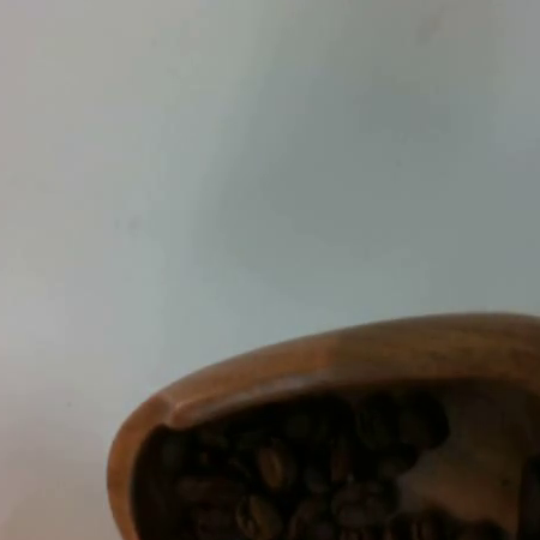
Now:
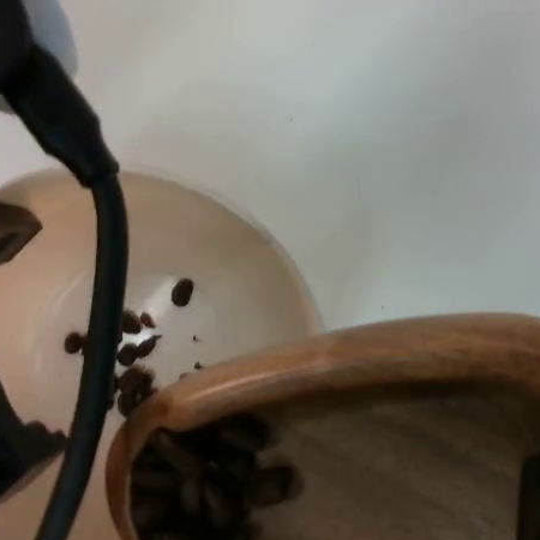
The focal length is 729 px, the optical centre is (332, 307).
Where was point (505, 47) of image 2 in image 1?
[258, 256]
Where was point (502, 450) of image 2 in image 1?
moved
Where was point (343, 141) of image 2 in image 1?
[125, 408]
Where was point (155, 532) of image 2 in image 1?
moved
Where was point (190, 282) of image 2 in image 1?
out of view
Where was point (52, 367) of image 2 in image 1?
out of view
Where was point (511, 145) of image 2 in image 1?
hidden
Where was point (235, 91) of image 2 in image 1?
out of view
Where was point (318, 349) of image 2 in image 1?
moved
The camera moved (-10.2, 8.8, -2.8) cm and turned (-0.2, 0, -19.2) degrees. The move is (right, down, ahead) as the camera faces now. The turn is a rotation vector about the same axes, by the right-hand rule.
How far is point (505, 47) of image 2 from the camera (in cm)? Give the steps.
Match in image 1: (258, 256)
Lens distortion: small
Without the rotation = (258, 256) rotated by (0.2, 0, 19.2) degrees = (279, 232)
Disparity in x = 279 - 505 = -226 px
Pixels from centre = 279 - 332 = -53 px
Depth = (focal length * move right - pixels from centre * move ahead) / disparity = (729 * (-10.2) - (-53) * (-2.8)) / (-226) = (-7435.8 - 148.4) / (-226) = -7584.2 / (-226) = 33.6 cm
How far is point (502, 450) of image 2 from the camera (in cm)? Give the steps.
Match in image 1: it moved, so can't triangulate
Depth by eye ≈ 12.9 cm
